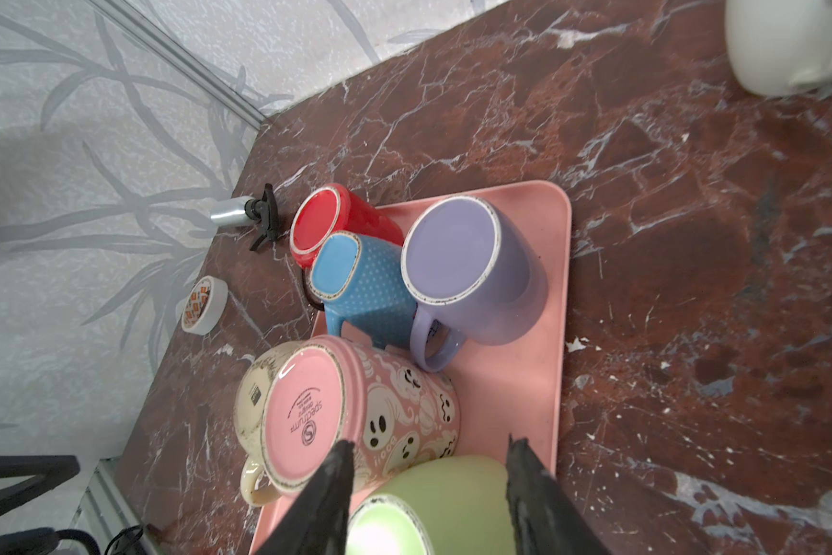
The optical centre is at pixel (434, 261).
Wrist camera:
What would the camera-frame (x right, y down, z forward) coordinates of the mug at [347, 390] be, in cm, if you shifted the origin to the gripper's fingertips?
(-4.1, 1.0, 8.0)
